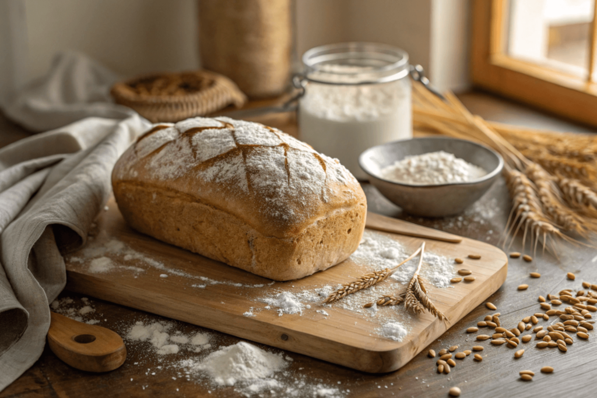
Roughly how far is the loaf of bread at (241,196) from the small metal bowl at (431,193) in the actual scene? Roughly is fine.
8in or so.
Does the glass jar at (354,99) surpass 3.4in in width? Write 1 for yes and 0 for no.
1
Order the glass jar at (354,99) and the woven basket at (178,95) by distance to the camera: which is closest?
It's the glass jar.
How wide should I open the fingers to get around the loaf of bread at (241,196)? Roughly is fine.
Something like 5in.
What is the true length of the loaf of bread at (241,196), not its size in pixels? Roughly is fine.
Looks like 9in.
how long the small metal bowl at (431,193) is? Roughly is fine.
5in or so.
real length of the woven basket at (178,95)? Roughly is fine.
I'd guess 7in.
